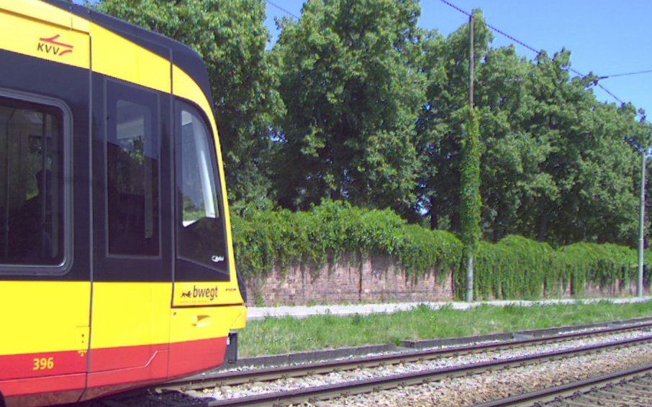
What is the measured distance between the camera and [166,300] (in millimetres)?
5930

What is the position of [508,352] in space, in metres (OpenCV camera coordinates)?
(3.51, 2.87, 14.97)

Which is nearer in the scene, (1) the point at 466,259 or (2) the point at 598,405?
(2) the point at 598,405

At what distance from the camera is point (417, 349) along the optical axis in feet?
47.4

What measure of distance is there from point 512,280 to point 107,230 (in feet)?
113

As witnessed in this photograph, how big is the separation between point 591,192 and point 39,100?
47.6 m

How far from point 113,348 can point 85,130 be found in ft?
5.43

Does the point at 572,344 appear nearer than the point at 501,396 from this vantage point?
No

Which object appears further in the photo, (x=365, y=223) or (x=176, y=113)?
(x=365, y=223)

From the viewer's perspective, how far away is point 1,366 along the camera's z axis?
462 cm

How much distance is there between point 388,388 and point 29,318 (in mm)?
5406

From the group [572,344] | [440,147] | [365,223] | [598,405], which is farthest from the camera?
[440,147]

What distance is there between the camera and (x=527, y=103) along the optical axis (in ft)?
147

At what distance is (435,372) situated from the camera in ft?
34.1

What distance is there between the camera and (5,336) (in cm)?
467

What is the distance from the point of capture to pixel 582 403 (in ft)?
30.8

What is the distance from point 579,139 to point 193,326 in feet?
157

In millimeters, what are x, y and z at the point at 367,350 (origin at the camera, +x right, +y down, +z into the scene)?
(717, 2557, 13139)

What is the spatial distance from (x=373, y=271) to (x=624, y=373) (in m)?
16.9

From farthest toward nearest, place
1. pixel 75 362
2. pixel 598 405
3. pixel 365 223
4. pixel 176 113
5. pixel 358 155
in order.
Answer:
pixel 358 155, pixel 365 223, pixel 598 405, pixel 176 113, pixel 75 362

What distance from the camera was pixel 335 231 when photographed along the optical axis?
84.6 ft

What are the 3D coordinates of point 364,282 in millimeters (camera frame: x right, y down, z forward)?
(1377, 2902, 27700)

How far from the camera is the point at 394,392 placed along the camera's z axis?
29.4 feet
